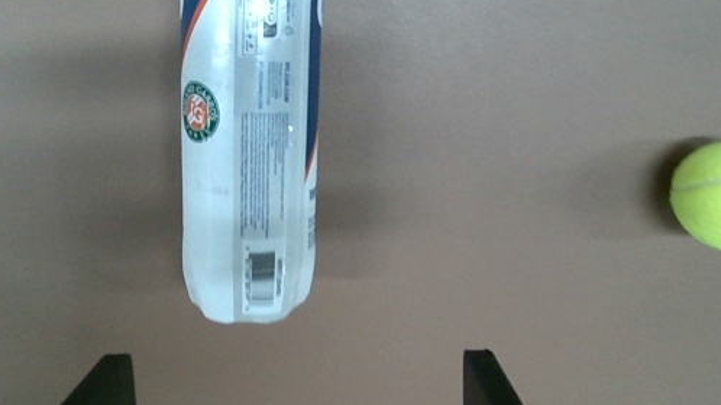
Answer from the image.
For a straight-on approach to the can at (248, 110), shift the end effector 3.1 cm left and 6.9 cm up.
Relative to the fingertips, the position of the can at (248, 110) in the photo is higher.
